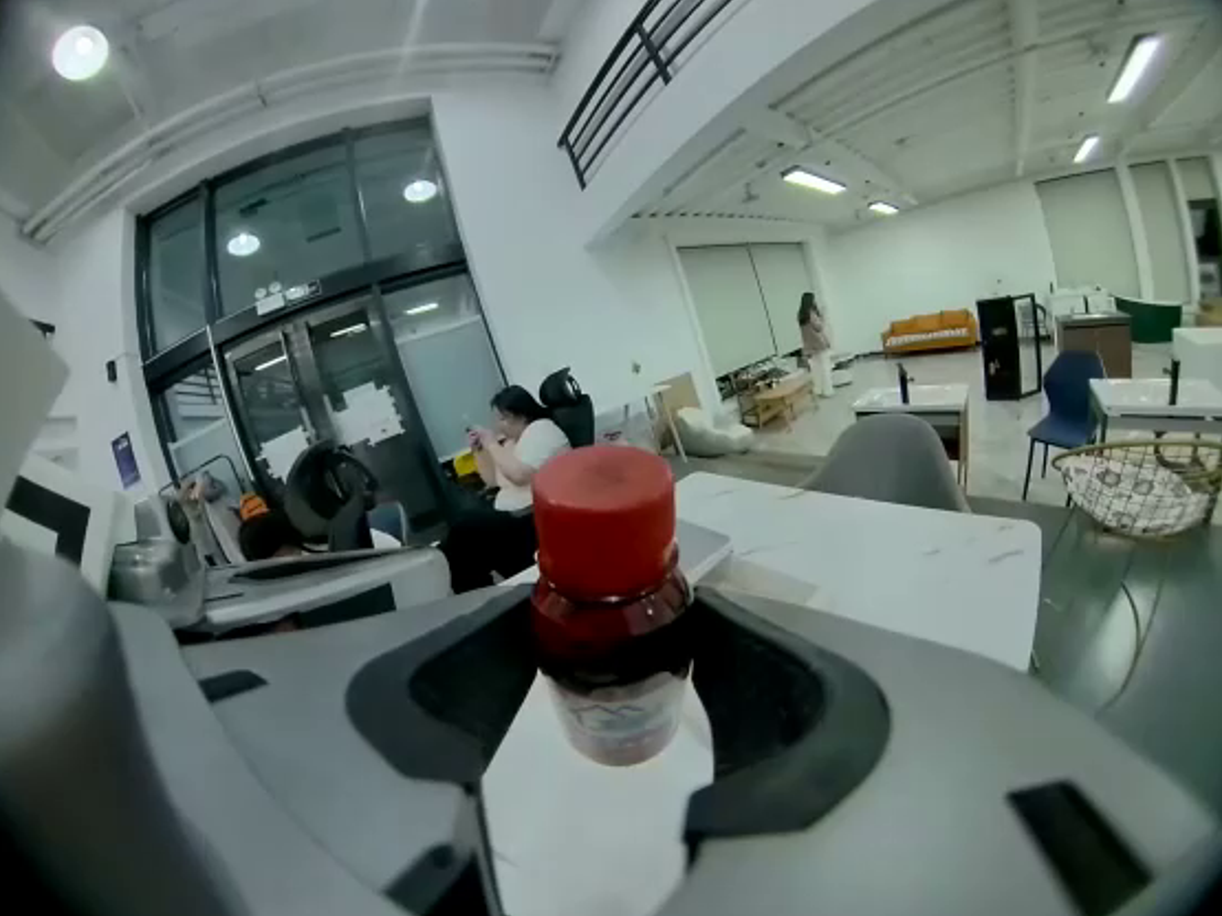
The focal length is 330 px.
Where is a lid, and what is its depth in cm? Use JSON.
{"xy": [619, 531], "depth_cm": 5.8}
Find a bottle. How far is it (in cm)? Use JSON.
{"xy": [611, 597], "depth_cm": 6.2}
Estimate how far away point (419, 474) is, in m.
2.752
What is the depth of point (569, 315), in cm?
307.6
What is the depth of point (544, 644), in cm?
6.7
